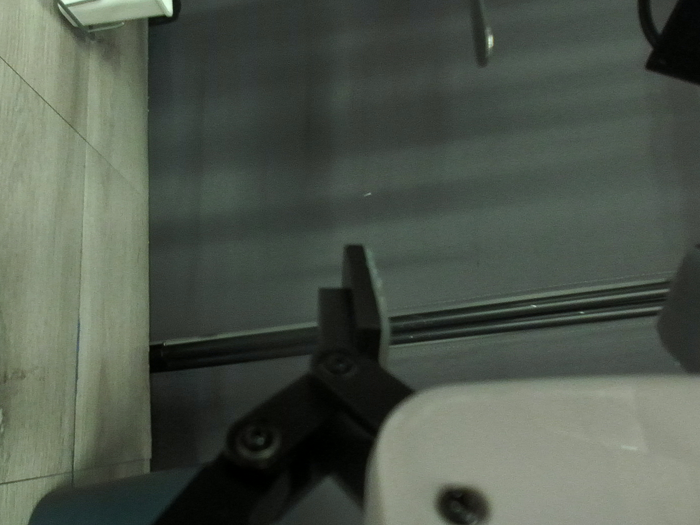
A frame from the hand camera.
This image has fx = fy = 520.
**Question:** Estimate how far from the lens point (x=61, y=66) is. (Unit: m)
**Answer:** 0.473 meters

**Question:** How far away from the viewer does point (x=428, y=250) sit? (Unit: m)
**Answer:** 0.702 meters

**Question:** Give me the direct distance from point (x=177, y=383) to point (x=428, y=250). (Unit: m)
**Answer:** 0.374 meters

**Question:** What's the z-distance of point (x=613, y=124) from the camera? (Unit: m)
**Answer:** 0.725 meters

